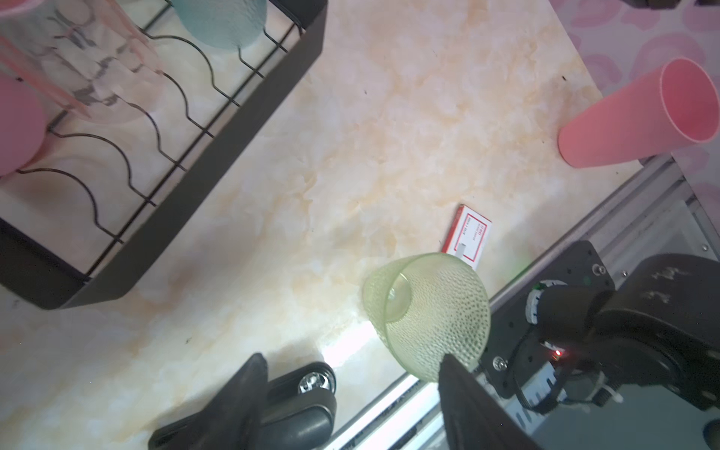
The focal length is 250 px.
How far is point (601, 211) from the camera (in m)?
0.335
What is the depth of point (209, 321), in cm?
22.4
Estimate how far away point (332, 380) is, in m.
0.233
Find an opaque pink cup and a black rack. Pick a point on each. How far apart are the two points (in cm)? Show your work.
Opaque pink cup: pixel (603, 139), depth ≈ 28.0 cm
Black rack: pixel (68, 286), depth ≈ 17.2 cm
Offset in the image plane ≈ 49.2 cm
Depth offset = 28.0 - 17.2 = 10.8 cm
Distance = sqrt(offset in the image plane^2 + depth offset^2) = sqrt(49.2^2 + 10.8^2) = 50.4 cm
